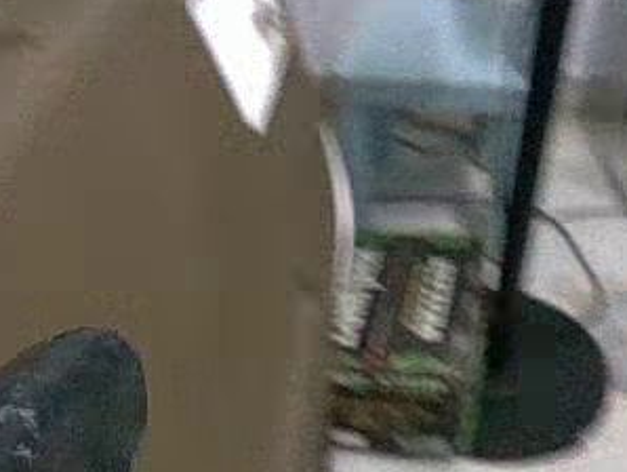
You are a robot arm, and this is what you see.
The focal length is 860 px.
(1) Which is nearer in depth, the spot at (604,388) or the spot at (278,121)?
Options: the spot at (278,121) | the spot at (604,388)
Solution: the spot at (278,121)
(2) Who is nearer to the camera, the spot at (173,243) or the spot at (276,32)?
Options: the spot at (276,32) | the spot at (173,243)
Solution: the spot at (173,243)
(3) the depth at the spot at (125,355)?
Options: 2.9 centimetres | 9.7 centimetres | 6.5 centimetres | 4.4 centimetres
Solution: 9.7 centimetres
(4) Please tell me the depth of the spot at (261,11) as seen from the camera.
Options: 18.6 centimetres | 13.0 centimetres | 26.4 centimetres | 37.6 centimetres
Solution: 37.6 centimetres
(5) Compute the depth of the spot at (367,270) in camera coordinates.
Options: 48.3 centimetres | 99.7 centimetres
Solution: 99.7 centimetres
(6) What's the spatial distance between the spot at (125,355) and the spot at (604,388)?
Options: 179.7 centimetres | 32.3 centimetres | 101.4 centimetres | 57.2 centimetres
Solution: 101.4 centimetres
